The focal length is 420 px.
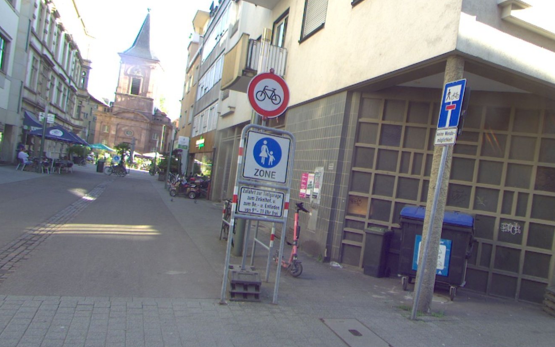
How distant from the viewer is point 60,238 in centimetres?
823

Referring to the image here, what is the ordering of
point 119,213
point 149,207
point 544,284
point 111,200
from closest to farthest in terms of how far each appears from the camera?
point 544,284 < point 119,213 < point 149,207 < point 111,200

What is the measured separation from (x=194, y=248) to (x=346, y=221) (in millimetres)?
3232

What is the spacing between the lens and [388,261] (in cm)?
823

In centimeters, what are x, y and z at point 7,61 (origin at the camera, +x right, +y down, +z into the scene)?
(-1581, -630, 2663)

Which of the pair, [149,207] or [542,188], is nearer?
[542,188]

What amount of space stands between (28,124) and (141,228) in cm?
2553

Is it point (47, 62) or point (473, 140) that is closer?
point (473, 140)

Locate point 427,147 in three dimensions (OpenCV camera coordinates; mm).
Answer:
(2995, -498, 8107)

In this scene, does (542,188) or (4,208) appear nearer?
(542,188)

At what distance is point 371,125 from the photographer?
8689 mm

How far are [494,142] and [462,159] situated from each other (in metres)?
0.66

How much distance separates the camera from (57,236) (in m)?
8.37

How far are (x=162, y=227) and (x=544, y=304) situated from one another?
8.93 meters

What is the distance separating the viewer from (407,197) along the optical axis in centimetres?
827

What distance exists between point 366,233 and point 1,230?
688 cm

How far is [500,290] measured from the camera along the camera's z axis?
24.2 feet

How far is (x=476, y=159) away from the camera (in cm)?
771

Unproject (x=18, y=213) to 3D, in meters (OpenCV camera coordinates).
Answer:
(-6.07, 0.94, 10.49)

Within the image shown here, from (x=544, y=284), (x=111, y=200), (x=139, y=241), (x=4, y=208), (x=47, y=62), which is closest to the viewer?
(x=544, y=284)

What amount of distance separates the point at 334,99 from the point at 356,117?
919 millimetres

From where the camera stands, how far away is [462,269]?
6638mm

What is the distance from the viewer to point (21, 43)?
28.0 metres
